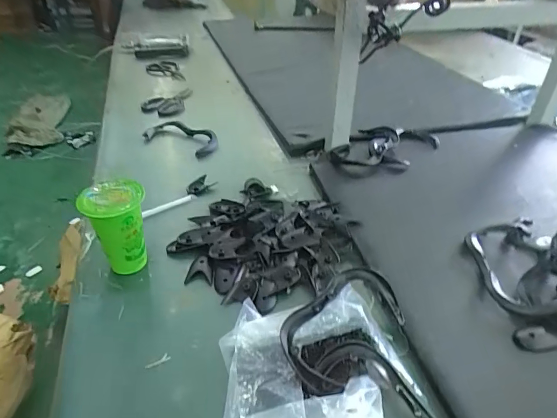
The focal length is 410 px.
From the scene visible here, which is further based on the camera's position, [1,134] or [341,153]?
[1,134]

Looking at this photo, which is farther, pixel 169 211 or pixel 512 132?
pixel 512 132

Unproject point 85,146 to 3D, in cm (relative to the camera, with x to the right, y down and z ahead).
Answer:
(-101.4, -32.9, 216.0)

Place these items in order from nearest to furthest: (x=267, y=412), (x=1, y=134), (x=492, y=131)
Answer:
(x=267, y=412) → (x=492, y=131) → (x=1, y=134)

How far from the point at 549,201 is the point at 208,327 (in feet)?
2.226

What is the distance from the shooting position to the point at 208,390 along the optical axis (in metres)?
0.489

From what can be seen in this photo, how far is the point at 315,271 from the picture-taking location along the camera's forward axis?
63.3 cm

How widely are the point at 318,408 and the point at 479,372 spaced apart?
0.203 metres

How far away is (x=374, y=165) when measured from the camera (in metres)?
0.847

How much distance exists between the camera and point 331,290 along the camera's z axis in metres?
0.543

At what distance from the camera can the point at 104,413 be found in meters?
0.462

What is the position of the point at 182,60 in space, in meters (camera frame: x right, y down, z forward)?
(-0.307, -0.472, 1.310)

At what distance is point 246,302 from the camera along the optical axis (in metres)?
0.549

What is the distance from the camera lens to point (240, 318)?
1.763ft

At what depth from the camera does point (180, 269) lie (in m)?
0.645

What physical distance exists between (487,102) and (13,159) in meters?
2.192

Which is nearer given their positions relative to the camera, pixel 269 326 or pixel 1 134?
pixel 269 326

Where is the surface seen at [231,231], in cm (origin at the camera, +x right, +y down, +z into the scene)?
(-7.9, 3.8, 68.7)

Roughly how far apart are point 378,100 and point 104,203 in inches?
34.61

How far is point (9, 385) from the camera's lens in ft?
3.356

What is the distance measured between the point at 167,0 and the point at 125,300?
62.12 inches

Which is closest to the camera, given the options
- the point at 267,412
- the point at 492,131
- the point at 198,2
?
the point at 267,412

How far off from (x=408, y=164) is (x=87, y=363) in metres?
0.671
